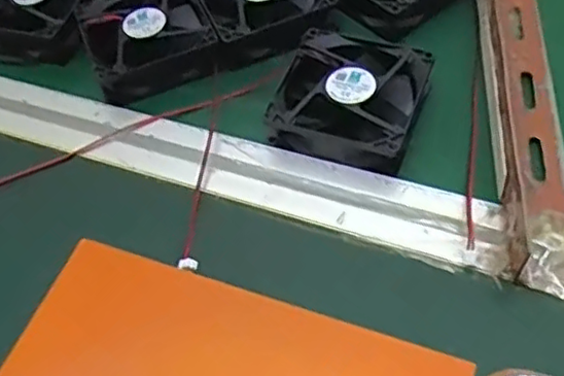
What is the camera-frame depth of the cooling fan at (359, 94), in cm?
38.9
